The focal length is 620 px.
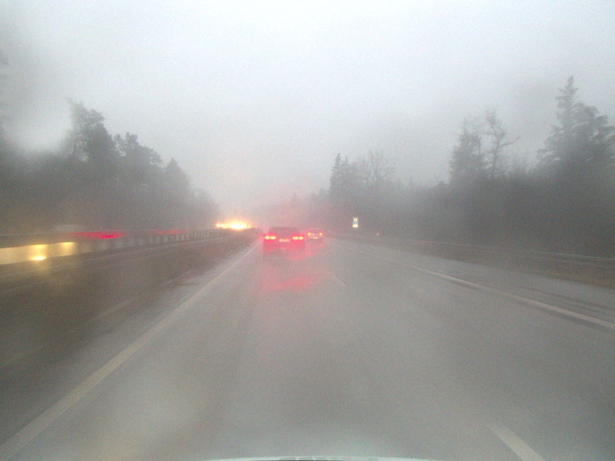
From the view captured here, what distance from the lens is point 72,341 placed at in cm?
808

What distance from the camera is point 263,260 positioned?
25506mm

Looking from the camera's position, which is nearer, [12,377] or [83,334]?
[12,377]

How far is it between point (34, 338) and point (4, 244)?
178 centimetres

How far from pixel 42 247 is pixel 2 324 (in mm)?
3386

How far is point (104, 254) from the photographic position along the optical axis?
13718 millimetres

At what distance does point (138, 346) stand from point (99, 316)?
1.31 m

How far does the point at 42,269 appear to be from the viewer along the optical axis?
398 inches

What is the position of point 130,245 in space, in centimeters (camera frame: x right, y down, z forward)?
(-478, 38, 1662)

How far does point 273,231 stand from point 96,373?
765 inches

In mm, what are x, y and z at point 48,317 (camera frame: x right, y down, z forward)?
(-3359, 1071, 8000)

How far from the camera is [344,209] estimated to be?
7989 centimetres

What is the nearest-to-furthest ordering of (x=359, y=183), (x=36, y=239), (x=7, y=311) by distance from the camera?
(x=7, y=311), (x=36, y=239), (x=359, y=183)

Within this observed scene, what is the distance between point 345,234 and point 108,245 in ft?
220

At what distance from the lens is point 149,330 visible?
9062 millimetres

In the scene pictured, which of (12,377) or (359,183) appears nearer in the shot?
(12,377)

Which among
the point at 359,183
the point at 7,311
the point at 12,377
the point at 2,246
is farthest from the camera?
the point at 359,183

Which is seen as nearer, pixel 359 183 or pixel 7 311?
pixel 7 311

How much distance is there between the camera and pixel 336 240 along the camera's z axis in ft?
262

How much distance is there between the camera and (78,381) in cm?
618

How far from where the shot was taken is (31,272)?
994cm

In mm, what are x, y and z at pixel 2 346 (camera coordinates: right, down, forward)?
(-3017, 1093, 6084)

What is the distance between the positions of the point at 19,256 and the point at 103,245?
154 inches
